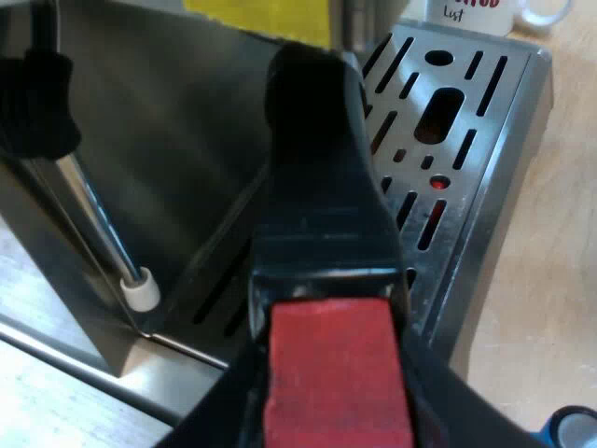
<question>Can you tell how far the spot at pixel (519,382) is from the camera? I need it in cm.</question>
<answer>roughly 29 cm</answer>
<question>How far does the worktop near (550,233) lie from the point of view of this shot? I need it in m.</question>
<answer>roughly 0.35 m</answer>
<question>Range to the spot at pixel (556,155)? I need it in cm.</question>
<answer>roughly 40 cm</answer>
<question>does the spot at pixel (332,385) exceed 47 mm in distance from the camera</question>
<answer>yes</answer>
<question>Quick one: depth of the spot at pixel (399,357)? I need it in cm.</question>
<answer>roughly 10 cm</answer>
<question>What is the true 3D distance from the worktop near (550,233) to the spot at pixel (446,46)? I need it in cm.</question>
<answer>roughly 14 cm</answer>
